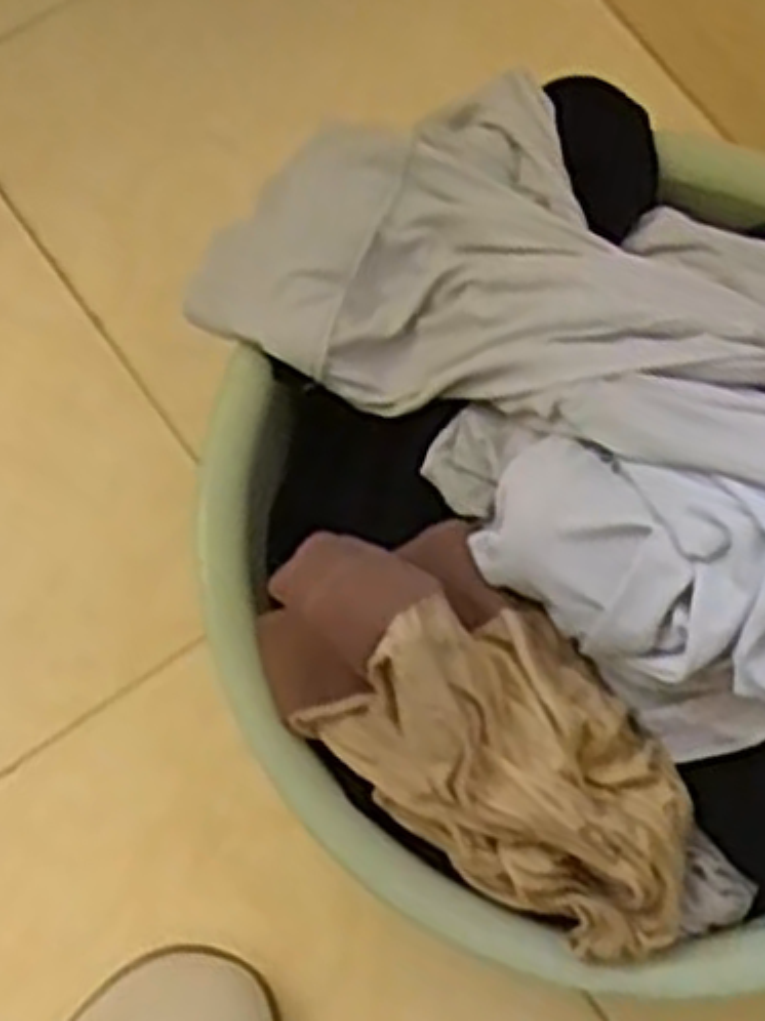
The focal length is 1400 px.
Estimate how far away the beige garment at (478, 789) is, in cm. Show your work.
Edge pixels: (374, 650), (682, 928)
Actual size ≈ 12.6 cm
Size in the image = √((682 − 374)² + (928 − 650)²) = 415 px
Distance = focal length × actual size / size in the image = 1400 × 12.6 / 415 = 42.5 cm
